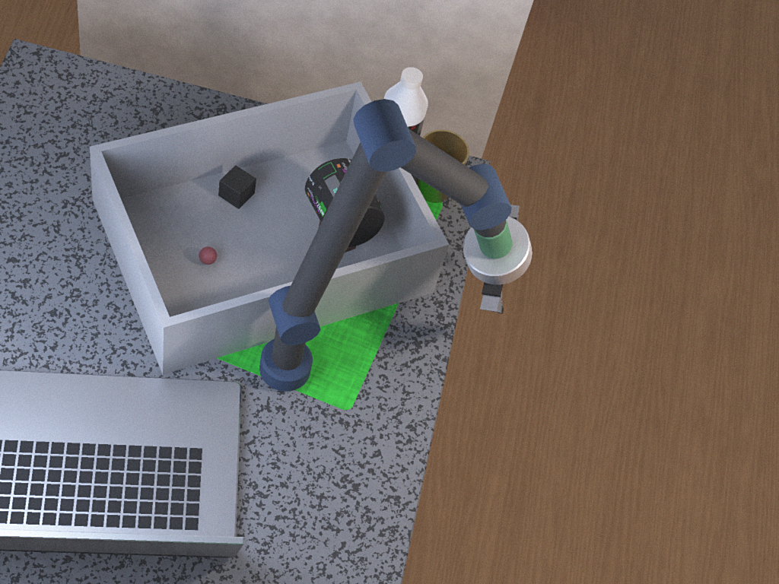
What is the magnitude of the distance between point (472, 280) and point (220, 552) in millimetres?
1276

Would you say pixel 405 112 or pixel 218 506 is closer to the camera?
pixel 218 506

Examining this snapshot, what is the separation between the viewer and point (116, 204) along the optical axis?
1781 millimetres

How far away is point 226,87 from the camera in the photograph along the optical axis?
2.512 m

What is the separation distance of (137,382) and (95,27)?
0.927 metres

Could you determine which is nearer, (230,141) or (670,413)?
(230,141)

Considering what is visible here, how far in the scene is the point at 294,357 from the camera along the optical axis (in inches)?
69.14

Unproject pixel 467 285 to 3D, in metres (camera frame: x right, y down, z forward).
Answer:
(0.158, -0.013, 2.758)

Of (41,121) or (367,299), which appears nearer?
(367,299)

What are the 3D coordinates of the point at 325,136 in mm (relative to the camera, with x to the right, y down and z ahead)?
(-95, -230, 2015)

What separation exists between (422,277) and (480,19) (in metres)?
0.578

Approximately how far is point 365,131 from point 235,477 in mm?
523

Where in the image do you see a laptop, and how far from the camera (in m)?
(119, 464), 1.700 m

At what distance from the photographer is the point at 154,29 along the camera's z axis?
2.423 metres

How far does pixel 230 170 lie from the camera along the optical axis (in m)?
1.939

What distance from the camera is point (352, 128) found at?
6.591ft

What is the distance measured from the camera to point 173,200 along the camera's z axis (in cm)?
194.2

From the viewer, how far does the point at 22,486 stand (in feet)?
5.465
